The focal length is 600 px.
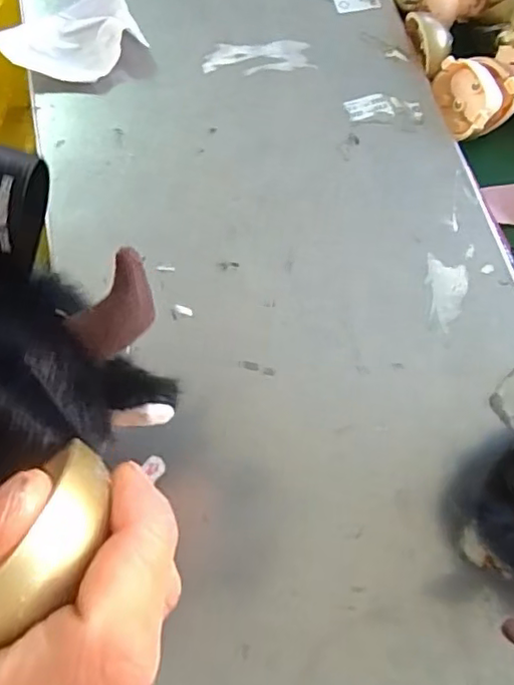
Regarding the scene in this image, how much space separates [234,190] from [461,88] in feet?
0.518

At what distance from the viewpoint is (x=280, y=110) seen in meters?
0.336

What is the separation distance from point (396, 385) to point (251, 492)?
0.280 feet

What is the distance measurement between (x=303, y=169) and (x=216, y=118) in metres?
0.061

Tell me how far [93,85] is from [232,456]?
0.742 ft

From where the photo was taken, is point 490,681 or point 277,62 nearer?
point 490,681

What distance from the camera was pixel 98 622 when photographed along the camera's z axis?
0.132 m

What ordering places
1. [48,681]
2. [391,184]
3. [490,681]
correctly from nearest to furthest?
[48,681] → [490,681] → [391,184]

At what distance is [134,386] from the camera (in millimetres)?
179

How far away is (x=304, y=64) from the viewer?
34.7 cm

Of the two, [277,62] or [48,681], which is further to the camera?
[277,62]

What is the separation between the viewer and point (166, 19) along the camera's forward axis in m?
0.350

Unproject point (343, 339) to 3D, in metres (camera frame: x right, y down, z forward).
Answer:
(0.045, -0.004, 0.309)

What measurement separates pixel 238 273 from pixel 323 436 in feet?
0.304

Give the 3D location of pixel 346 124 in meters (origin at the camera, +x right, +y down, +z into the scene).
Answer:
(0.054, -0.132, 0.337)

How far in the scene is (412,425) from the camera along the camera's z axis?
30.0 cm

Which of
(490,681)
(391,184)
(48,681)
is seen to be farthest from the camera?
(391,184)

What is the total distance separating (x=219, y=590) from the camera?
11.35 inches

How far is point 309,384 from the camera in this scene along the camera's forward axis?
12.00 inches

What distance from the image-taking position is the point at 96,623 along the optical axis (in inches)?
5.19

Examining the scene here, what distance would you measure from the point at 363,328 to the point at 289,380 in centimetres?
4.7

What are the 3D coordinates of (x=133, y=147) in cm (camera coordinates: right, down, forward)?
(-7.1, -11.3, 33.0)

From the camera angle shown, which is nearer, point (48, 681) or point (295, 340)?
point (48, 681)
